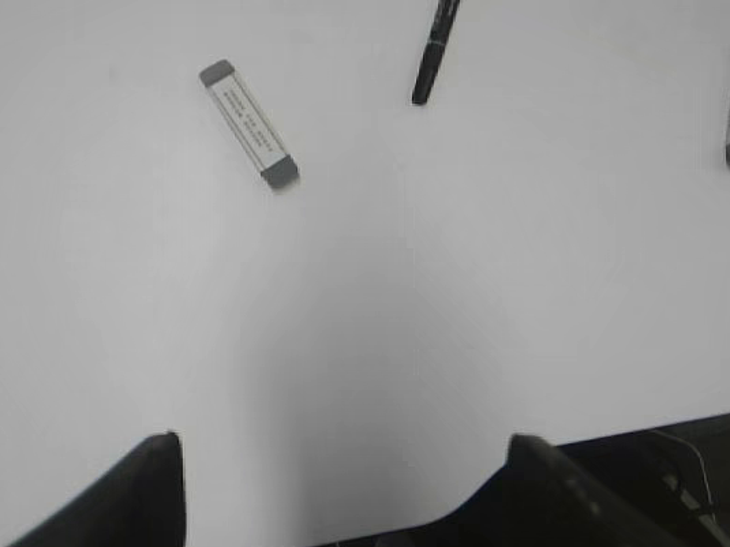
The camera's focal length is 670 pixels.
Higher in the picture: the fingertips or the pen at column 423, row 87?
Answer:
the pen at column 423, row 87
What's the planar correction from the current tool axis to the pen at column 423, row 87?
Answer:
right: 4.0 centimeters, up: 5.4 centimeters
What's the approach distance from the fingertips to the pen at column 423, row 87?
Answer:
21.9 centimeters
